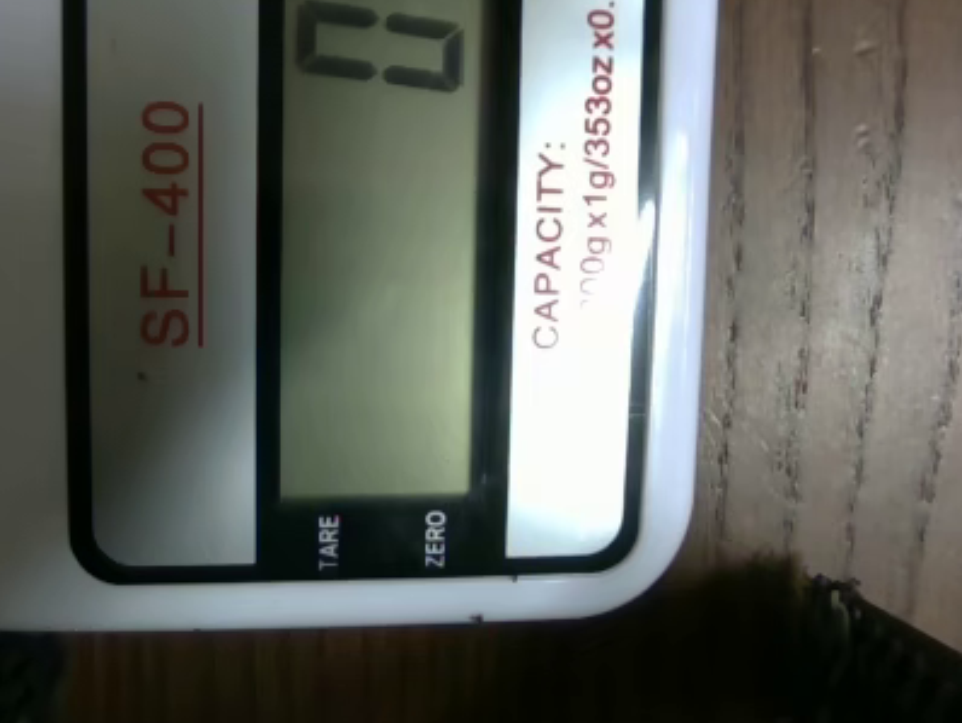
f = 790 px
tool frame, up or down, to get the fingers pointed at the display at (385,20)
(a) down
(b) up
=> (b)
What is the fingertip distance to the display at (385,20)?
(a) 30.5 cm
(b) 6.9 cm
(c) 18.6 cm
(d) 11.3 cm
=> (b)
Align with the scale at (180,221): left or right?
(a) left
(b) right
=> (a)
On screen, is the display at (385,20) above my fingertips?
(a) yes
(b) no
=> (a)
